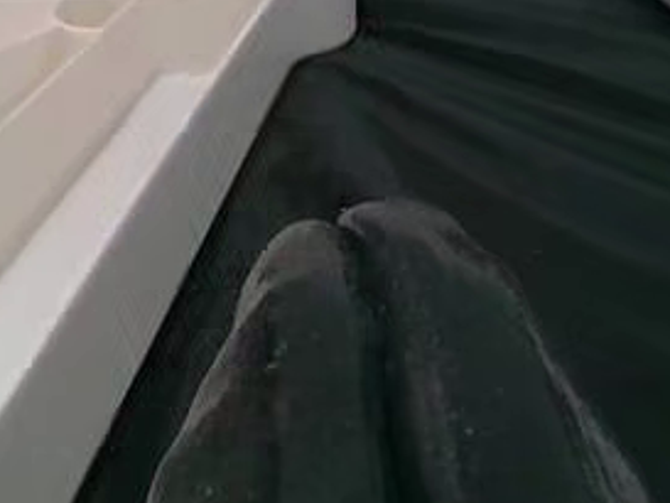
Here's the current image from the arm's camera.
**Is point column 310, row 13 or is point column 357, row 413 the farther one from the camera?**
point column 310, row 13

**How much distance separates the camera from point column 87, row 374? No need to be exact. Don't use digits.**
nineteen centimetres

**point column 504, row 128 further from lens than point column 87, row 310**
yes

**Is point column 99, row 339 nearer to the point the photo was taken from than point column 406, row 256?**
no

